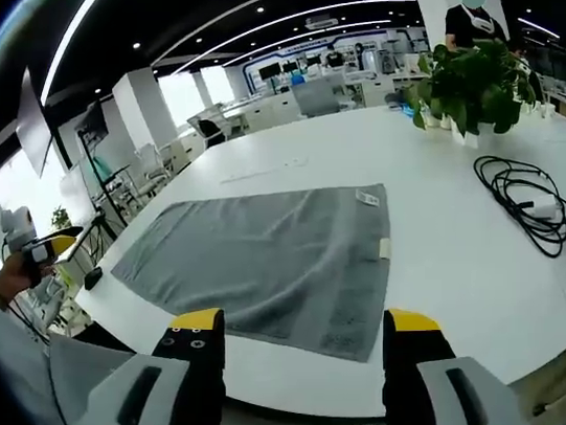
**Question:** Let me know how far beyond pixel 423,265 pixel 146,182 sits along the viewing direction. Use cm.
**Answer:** 289.1

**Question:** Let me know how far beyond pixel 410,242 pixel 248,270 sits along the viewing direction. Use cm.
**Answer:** 7.0

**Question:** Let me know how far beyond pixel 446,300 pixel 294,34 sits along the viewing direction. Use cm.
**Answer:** 487.4

